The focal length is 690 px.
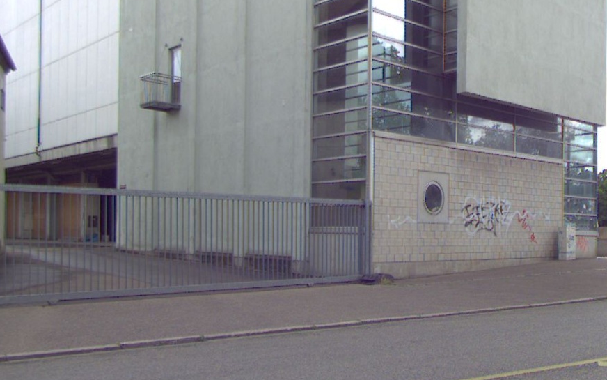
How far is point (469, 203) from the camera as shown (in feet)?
66.2

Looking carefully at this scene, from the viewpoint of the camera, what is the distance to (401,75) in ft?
65.5

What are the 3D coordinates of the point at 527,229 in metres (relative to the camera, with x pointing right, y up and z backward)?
(7.45, -1.24, -22.12)

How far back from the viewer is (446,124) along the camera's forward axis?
65.1 ft

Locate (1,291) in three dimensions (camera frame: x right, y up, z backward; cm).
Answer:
(-566, -185, -1356)

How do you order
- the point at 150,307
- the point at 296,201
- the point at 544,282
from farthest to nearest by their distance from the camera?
the point at 296,201
the point at 544,282
the point at 150,307

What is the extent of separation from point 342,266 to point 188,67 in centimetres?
1006

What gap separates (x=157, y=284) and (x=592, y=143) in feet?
59.2

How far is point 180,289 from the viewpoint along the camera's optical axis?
14110 mm

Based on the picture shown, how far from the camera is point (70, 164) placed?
139ft

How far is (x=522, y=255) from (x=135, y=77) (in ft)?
52.2

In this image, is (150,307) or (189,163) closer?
(150,307)

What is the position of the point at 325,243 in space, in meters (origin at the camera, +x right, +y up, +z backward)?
(0.63, -1.42, -18.70)

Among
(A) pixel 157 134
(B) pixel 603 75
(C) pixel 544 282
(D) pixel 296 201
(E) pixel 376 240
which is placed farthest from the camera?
(A) pixel 157 134

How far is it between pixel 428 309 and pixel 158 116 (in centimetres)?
1690

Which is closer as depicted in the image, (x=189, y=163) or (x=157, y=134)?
(x=189, y=163)

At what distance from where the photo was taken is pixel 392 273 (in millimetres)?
17447

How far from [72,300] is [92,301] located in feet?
1.39

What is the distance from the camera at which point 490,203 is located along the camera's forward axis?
20.8 metres

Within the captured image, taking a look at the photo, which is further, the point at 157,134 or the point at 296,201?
the point at 157,134

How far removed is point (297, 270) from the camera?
15787 mm

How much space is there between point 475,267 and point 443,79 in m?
5.45

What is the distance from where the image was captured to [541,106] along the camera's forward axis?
68.6 feet
